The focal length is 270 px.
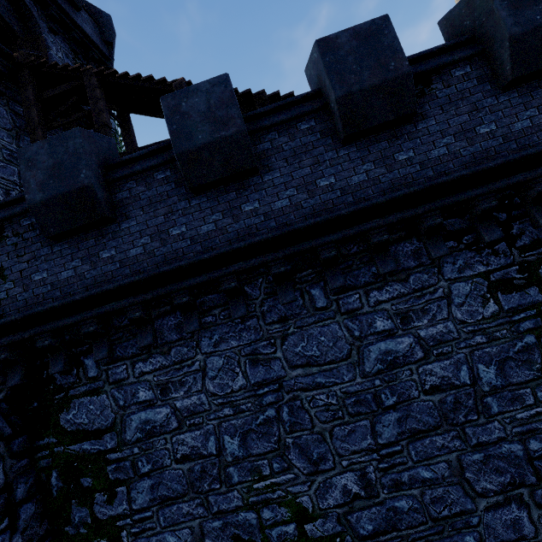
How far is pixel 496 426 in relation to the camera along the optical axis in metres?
4.95

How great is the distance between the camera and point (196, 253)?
5272 mm

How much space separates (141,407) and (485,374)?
669 cm

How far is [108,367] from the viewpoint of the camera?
575 centimetres

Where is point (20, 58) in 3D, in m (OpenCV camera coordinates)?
(-7.44, -6.30, 8.10)

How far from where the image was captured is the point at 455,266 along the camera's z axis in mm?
5268

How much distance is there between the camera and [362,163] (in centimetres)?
512

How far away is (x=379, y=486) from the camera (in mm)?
5047

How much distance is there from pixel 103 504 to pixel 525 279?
30.6ft

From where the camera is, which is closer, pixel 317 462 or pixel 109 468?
pixel 317 462

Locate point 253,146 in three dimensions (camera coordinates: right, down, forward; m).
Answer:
(-0.35, -2.44, 5.36)

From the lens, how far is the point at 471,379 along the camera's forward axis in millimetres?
5058

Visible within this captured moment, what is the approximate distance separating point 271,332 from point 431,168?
4275 mm

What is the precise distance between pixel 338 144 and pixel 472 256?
335cm

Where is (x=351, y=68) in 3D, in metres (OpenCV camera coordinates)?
(1.40, -3.52, 4.76)

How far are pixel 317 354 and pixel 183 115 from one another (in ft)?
16.9

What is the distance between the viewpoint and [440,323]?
520 centimetres

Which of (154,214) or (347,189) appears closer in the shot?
(347,189)

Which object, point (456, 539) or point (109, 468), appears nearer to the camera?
point (456, 539)

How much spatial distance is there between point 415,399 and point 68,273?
7.16 m

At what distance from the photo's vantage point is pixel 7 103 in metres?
8.02
